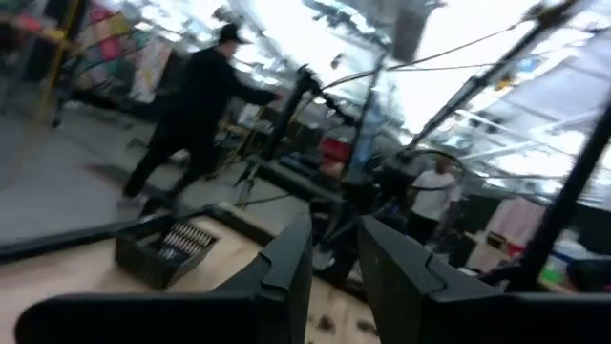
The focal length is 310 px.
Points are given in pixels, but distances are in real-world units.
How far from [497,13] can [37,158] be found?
438.9cm

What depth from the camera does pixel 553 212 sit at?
2.110 feet

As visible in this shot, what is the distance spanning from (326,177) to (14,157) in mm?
2822

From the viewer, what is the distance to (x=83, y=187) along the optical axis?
8.474 feet

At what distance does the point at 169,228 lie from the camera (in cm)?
56.5

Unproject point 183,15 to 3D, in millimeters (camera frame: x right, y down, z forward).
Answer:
(-1988, -2540, 4899)

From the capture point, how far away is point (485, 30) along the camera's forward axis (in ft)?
10.013

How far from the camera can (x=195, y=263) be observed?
498 mm

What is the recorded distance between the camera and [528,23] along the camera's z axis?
276.4 cm

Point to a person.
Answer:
[192, 114]

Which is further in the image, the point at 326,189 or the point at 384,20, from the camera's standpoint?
the point at 384,20

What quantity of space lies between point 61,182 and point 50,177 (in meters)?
0.088

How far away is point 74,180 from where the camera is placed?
2.642 metres

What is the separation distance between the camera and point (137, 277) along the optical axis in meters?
0.432

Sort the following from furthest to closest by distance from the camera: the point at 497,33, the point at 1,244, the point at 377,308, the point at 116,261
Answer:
the point at 497,33, the point at 116,261, the point at 1,244, the point at 377,308

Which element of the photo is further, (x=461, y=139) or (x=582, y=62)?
(x=461, y=139)

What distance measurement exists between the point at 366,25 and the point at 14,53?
390.9cm

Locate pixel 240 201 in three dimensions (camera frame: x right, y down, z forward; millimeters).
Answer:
(-287, 110, 1303)
